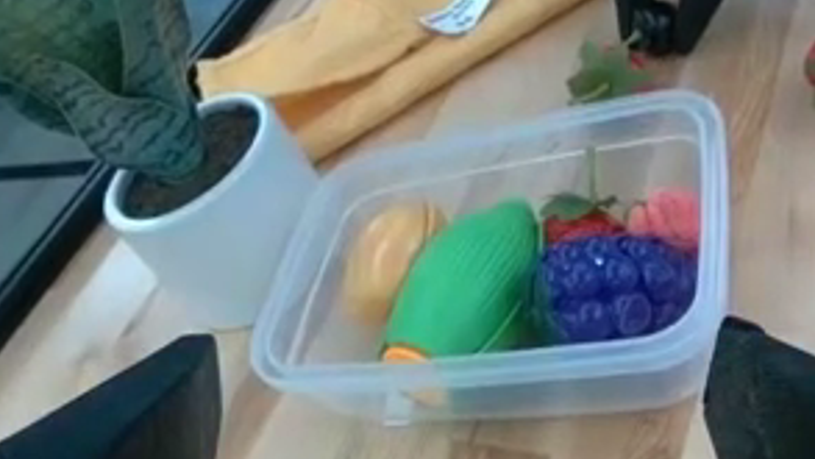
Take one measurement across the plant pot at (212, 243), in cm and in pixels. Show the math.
Actual size ≈ 8.8 cm
Edge pixels: (156, 272), (302, 151)
Apparent size = √((302 - 156)² + (272 - 151)²) = 190 px
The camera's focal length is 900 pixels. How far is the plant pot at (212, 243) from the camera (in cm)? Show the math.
Distance = focal length · actual size / apparent size = 900 · 8.8 / 190 = 41.7 cm
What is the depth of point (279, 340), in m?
0.346
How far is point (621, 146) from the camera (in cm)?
34.7
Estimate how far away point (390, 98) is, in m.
0.511
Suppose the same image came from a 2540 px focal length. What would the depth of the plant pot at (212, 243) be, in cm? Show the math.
Distance = focal length · actual size / apparent size = 2540 · 8.8 / 190 = 117.6 cm
